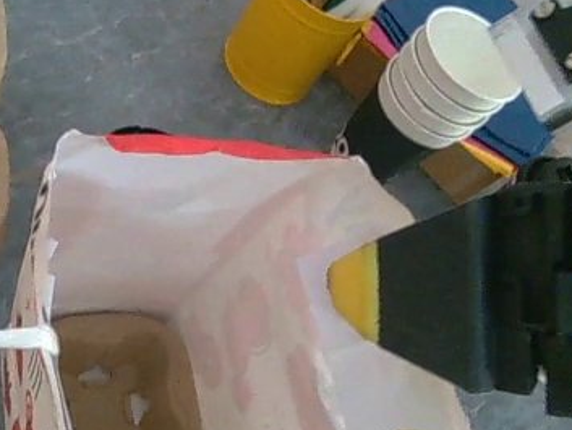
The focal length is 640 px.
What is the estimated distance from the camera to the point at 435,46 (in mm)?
480

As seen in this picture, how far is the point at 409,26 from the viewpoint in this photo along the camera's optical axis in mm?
642

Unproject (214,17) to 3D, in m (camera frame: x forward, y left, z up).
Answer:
(0.621, 0.070, 0.193)

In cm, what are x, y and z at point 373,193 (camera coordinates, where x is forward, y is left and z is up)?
(25.1, -3.3, 0.8)

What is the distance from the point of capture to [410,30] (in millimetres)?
642

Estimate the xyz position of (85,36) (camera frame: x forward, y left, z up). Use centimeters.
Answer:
(53.7, 17.4, 15.5)

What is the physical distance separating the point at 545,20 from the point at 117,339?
277 mm

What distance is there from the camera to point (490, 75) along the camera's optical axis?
1.626 ft

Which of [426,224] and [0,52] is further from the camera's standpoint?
[0,52]

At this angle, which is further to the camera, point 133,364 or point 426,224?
point 133,364

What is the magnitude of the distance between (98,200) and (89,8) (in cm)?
37.0

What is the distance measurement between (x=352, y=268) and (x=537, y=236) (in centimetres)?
6.2

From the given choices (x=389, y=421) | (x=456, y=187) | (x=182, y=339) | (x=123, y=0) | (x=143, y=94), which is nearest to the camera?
(x=389, y=421)

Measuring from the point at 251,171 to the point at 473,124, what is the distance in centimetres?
31.3

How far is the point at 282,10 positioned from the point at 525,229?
37.6 centimetres

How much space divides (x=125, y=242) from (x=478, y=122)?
322mm

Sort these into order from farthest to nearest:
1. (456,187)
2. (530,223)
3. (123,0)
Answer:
(456,187), (123,0), (530,223)

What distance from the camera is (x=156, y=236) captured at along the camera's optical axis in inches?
11.30

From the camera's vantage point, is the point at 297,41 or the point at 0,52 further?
the point at 297,41

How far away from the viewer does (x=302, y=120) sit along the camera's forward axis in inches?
24.09

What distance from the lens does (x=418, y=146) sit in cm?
53.0

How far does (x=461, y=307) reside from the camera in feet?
0.652

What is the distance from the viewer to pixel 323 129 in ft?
2.038
